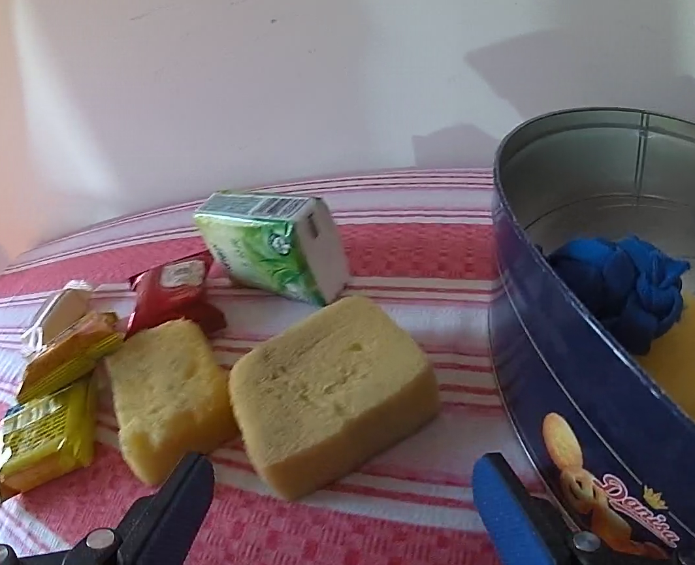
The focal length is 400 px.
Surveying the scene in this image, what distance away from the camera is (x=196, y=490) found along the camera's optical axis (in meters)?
0.09

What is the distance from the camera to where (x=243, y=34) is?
0.26 m

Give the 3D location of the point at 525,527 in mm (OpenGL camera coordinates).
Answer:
(40, -52, -69)

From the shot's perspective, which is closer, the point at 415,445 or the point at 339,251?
the point at 415,445

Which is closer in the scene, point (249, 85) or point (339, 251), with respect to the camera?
point (339, 251)

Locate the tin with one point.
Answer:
(586, 422)

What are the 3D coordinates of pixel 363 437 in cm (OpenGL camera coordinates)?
(0.5, -4.9, -12.2)

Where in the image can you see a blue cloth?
(625, 291)

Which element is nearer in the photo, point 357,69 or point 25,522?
point 25,522

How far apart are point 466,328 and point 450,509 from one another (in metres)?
0.08

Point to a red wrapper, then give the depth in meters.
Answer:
[170,291], 0.191 meters

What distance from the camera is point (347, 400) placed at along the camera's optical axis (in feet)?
0.41

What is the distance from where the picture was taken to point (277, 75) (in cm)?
28.2

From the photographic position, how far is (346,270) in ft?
0.66

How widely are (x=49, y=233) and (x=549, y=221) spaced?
1.904ft

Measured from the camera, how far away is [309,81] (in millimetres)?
282

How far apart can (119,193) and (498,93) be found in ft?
1.25

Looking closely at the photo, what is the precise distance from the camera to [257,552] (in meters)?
0.11

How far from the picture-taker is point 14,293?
1.117 feet

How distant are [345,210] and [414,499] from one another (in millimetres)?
198
